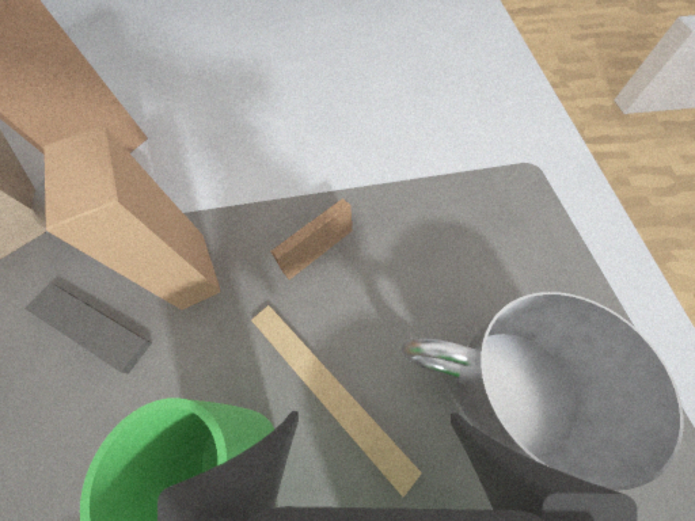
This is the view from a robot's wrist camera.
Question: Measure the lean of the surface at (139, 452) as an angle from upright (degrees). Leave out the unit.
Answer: 0

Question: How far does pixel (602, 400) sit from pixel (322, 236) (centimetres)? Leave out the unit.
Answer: 20.0

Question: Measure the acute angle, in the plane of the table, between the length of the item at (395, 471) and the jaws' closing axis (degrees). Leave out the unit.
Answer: 45

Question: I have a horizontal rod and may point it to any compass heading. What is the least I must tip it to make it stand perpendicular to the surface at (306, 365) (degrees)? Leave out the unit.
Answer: 90

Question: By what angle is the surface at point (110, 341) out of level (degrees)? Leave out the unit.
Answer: 0

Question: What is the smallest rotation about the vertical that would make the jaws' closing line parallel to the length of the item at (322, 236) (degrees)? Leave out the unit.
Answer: 42

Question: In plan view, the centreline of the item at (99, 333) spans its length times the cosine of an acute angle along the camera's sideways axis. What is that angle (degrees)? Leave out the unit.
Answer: 27

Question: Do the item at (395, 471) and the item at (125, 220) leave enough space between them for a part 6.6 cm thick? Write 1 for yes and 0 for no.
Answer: 0

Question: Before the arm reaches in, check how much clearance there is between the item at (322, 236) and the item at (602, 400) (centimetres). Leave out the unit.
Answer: 9.9

